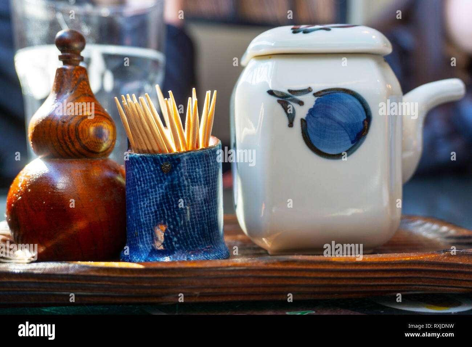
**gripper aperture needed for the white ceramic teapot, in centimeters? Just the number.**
9.5

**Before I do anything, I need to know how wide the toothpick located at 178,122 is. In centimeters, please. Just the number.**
0.2

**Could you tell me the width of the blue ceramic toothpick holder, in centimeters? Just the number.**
4.3

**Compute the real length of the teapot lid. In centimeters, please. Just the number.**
5.5

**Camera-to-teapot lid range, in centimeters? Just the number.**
25.1

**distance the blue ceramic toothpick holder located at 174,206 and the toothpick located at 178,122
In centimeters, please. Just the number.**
3.4

